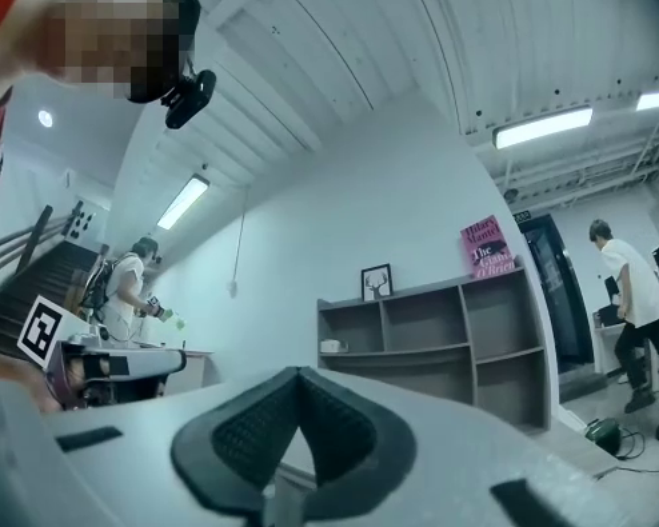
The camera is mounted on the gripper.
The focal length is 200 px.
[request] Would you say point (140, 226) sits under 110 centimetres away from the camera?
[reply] no
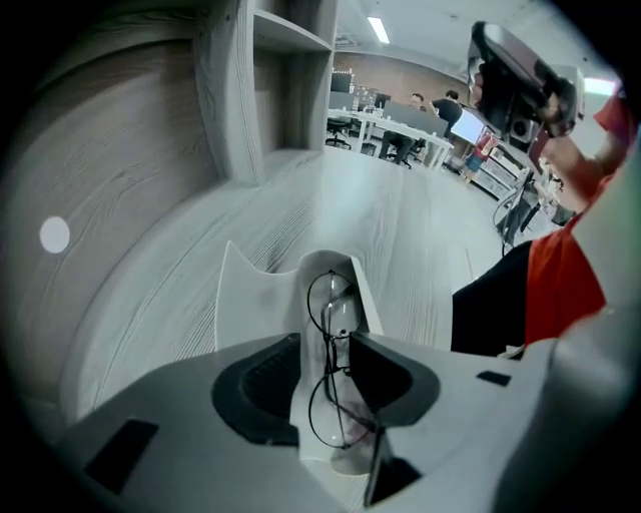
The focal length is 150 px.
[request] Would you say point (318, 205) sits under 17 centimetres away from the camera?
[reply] no
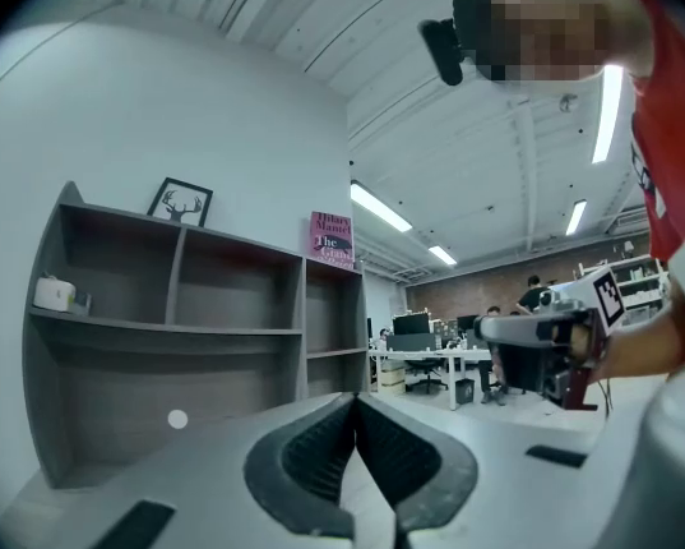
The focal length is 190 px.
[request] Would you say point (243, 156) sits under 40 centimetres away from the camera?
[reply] no
